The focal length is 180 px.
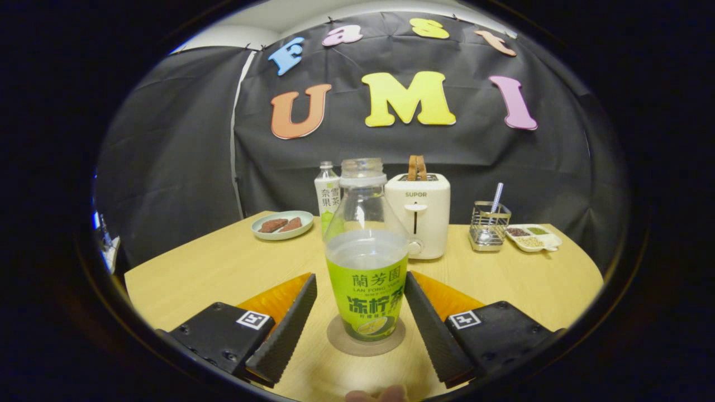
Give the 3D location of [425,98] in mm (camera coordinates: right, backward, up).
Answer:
(219, -494, 425)

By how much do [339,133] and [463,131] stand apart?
0.442 meters

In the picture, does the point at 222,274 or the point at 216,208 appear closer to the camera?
the point at 222,274

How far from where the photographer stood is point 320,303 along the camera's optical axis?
212mm

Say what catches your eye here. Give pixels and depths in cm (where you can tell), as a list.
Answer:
- desk [223,268]: 27.2 cm
- coaster [366,341]
- person [375,395]

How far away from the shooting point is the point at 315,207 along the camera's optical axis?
2.344ft

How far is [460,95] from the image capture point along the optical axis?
444mm

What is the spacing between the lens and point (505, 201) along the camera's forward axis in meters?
0.501

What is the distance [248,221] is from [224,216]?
39.9 centimetres

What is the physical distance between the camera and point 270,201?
2.620 feet

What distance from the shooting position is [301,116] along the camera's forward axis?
2.116 feet

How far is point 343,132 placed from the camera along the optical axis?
24.02 inches

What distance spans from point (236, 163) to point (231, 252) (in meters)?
0.726

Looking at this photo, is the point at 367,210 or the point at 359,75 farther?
the point at 359,75

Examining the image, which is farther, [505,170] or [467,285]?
[505,170]

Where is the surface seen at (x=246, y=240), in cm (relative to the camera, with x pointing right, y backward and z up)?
(-32.5, -41.7, -11.7)

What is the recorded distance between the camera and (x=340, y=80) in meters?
0.557

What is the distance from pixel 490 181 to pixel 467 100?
1.121 feet
